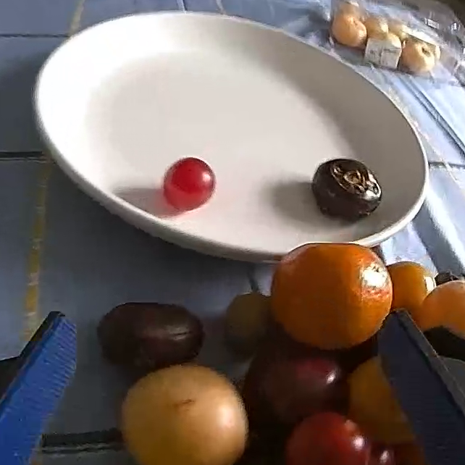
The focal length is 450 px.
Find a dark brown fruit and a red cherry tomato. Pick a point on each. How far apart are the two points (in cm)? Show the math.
Dark brown fruit: at (348, 188), depth ≈ 24.2 cm
Red cherry tomato: at (188, 182), depth ≈ 21.8 cm
Offset in the image plane ≈ 8.6 cm
Depth offset = 24.2 - 21.8 = 2.4 cm
Total distance = sqrt(offset in the image plane^2 + depth offset^2) = sqrt(8.6^2 + 2.4^2) = 8.9 cm
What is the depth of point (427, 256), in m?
0.27
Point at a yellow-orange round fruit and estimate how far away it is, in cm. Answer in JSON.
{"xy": [460, 313], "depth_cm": 15.8}
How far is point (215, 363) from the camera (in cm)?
18.4
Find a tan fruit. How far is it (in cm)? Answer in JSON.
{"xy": [185, 425], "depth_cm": 13.0}
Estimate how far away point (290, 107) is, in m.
0.34
